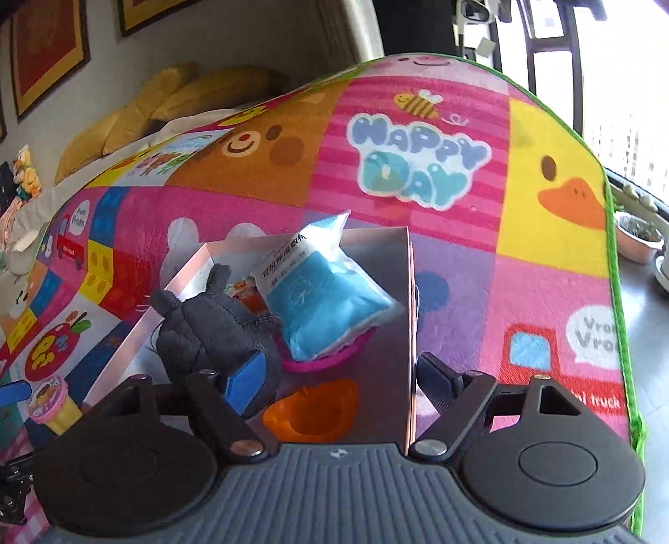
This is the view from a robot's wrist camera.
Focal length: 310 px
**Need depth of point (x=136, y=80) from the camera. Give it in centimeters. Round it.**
85 cm.

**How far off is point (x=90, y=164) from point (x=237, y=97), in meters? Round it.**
0.65 m.

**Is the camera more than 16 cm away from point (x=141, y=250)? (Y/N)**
Y.

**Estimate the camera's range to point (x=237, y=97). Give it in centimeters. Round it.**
78 cm.

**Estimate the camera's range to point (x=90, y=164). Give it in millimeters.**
840 mm.

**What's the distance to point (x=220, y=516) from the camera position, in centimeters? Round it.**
4 cm.

